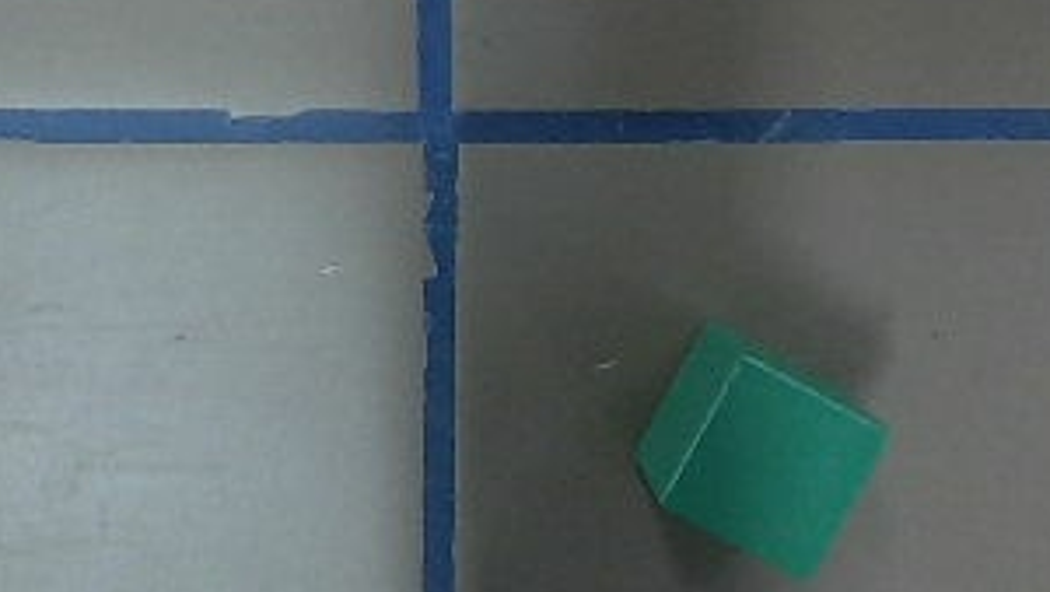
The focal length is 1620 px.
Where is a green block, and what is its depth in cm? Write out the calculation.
Location: (757, 457)
Endpoints: (662, 399), (852, 505)
Span in pixels = sqrt((852 - 662)^2 + (505 - 399)^2) = 218 px
Physical span: about 6.2 cm
Distance = focal length * physical span / span in pixels = 1620 * 6.2 / 218 = 46.1 cm
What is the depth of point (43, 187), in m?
0.488
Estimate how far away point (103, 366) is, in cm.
49.4
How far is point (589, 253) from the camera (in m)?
0.496
